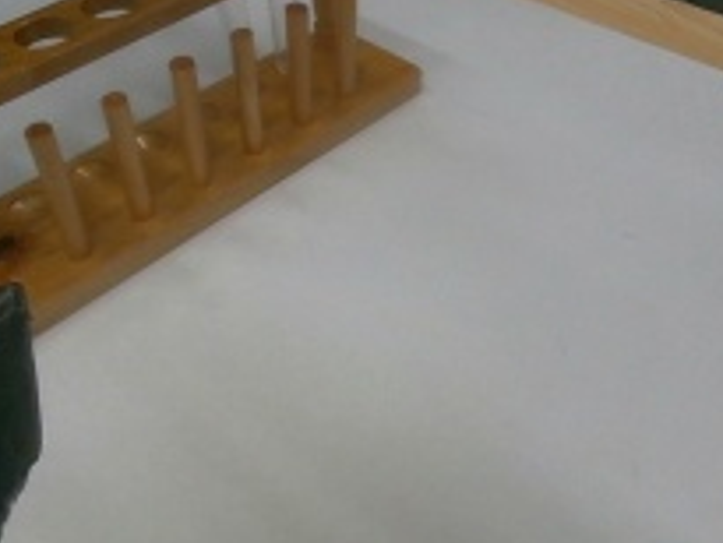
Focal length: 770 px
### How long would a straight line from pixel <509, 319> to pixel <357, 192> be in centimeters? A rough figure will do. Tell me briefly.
Close to 10 cm.

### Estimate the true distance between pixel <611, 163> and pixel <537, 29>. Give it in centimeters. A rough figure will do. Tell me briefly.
Looks like 12 cm.

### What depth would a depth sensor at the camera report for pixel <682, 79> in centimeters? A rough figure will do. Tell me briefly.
41 cm or so.

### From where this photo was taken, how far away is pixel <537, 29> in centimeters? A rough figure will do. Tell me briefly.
44 cm.

